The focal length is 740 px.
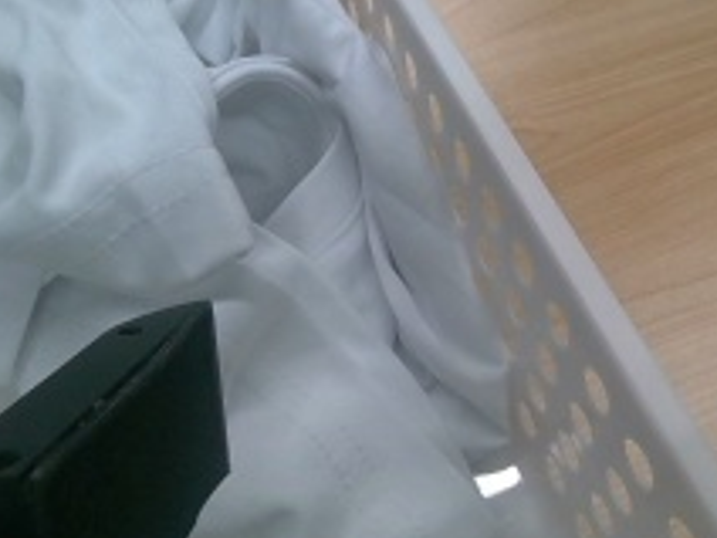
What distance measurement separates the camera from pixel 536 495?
167mm

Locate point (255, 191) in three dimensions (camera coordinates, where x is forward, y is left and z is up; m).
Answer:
(0.203, 0.026, 0.020)

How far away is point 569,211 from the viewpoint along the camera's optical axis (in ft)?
0.705

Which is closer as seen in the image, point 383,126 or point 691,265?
point 383,126

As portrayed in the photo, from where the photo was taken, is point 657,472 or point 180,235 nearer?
point 657,472

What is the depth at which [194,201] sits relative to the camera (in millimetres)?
142

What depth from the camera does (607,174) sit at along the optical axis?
22.0 cm

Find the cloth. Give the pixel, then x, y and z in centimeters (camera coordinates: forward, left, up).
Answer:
(109, 160), at (14.3, 4.4, 2.0)

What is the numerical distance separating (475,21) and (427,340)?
0.474 ft

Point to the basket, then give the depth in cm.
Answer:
[563, 394], 13.6 cm

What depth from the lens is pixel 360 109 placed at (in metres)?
0.168

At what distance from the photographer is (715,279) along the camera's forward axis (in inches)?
7.70

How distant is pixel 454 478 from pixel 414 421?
16 millimetres

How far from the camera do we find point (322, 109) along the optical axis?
182mm

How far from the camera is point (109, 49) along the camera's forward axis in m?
0.159

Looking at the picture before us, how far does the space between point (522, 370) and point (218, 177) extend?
0.073 m

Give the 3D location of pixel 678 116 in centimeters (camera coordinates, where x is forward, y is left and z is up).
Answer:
(22.8, -10.4, 5.0)

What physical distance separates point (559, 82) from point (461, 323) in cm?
11.8
